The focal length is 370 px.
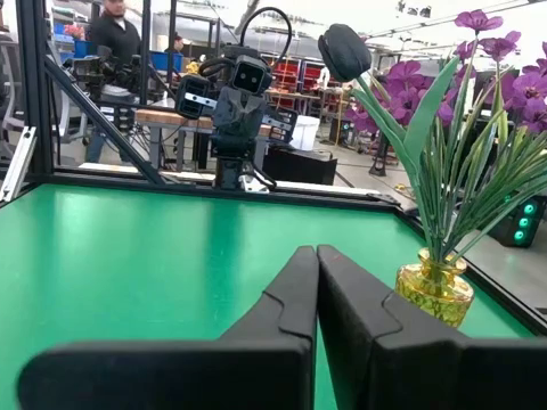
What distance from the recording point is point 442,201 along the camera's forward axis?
0.338m

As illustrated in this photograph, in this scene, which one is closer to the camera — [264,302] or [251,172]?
[264,302]

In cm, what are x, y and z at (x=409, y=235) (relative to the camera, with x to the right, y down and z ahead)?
(25.3, 5.6, 68.6)

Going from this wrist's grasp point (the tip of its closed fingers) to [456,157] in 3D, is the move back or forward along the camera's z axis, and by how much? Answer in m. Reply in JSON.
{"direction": "forward", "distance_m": 0.211}

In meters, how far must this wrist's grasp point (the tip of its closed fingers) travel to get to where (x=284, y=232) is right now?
0.512

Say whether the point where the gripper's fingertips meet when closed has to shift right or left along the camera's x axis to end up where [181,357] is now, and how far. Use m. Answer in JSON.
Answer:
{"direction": "left", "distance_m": 0.019}

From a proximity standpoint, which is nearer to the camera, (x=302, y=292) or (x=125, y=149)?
(x=302, y=292)

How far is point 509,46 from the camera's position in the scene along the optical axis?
296 mm

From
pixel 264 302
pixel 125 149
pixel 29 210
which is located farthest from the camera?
pixel 125 149

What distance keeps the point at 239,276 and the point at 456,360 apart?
445mm

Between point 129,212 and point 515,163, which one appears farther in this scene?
point 129,212

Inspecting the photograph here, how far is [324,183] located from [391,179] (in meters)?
2.209

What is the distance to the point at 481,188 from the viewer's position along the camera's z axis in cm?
34.2

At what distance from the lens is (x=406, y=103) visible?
341 millimetres

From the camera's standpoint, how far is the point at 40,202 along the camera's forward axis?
1.994ft

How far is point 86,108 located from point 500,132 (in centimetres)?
65.4

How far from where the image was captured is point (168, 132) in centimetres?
226.7

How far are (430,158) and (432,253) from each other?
9.4 centimetres

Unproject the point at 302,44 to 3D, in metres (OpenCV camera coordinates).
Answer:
(0.373, -2.049, 4.701)

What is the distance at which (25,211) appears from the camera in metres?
0.568

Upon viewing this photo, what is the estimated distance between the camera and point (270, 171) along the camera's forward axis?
9.048ft

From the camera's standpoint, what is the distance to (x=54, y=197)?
0.630 m

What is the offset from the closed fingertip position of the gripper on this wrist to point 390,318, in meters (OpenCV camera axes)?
(0.010, 0.002, -0.046)

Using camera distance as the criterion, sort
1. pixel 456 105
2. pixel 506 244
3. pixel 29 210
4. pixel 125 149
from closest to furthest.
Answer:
pixel 456 105 < pixel 29 210 < pixel 125 149 < pixel 506 244

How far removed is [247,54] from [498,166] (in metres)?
0.426

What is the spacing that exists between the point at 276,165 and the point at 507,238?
205.1 cm

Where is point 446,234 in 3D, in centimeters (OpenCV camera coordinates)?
(16.2, 2.7, 34.6)
